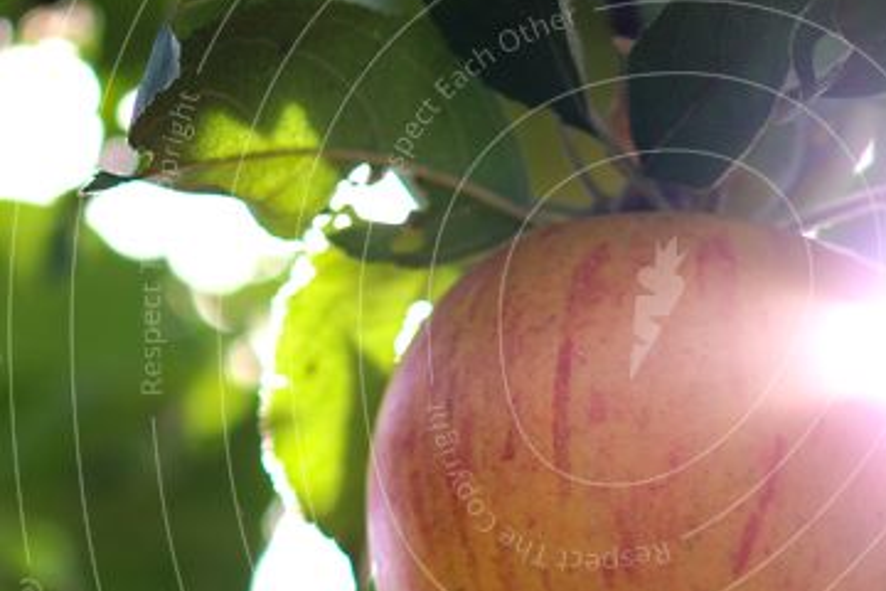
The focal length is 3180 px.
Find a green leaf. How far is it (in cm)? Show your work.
Location: (328, 121)
Edge pixels: (156, 97), (515, 156)
Size in the image = √((515 − 156)² + (156 − 97)²) = 364 px
Physical size ≈ 4.4 cm
Distance = focal length × physical size ÷ size in the image = 3180 × 4.4 ÷ 364 = 38.4 cm
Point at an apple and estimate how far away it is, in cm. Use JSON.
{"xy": [665, 513], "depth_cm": 35.9}
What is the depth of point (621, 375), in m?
0.363
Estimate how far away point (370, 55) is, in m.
0.387
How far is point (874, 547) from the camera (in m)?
0.371
